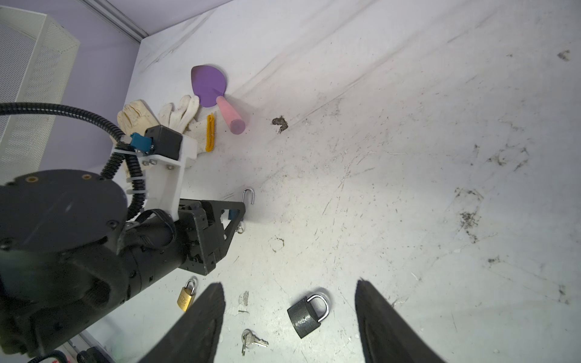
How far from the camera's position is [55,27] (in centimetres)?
37.8

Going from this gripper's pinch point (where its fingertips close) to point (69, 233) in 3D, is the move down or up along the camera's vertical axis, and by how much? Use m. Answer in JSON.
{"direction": "up", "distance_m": 0.021}

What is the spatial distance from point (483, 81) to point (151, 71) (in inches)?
26.57

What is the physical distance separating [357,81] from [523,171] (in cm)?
19.1

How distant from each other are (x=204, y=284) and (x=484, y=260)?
0.354m

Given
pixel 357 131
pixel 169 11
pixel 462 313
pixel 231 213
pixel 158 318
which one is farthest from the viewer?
pixel 169 11

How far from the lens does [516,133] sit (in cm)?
19.6

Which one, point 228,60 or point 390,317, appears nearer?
point 390,317

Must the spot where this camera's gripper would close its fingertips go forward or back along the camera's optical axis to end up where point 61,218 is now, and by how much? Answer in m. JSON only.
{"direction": "forward", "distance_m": 0.018}

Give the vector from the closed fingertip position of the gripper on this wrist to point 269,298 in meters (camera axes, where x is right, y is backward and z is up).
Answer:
(-0.022, -0.177, -0.103)

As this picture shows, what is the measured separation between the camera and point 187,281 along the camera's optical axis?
33.2cm

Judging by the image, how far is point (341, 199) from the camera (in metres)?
0.256

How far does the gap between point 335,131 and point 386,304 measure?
0.745 feet

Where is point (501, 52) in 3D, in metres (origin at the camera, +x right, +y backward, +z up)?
(0.225, -0.213, 0.121)

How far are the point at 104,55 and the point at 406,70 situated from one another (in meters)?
0.741

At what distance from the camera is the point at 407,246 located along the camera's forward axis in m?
0.216

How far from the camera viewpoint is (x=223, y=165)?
0.357 metres

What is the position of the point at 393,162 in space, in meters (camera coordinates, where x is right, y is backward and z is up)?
(0.124, -0.238, 0.014)

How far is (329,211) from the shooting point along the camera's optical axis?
26.0cm

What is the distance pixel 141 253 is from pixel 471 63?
14.93 inches

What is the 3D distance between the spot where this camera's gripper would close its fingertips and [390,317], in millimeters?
44

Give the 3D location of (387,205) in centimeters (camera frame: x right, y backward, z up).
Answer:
(11.4, -23.2, -3.2)

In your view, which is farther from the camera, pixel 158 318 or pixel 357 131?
pixel 158 318

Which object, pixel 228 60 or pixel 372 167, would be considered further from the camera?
pixel 228 60

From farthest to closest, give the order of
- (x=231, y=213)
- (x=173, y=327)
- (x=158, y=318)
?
(x=158, y=318) → (x=231, y=213) → (x=173, y=327)

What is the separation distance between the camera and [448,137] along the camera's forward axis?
22.0 cm

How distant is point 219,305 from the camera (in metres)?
0.092
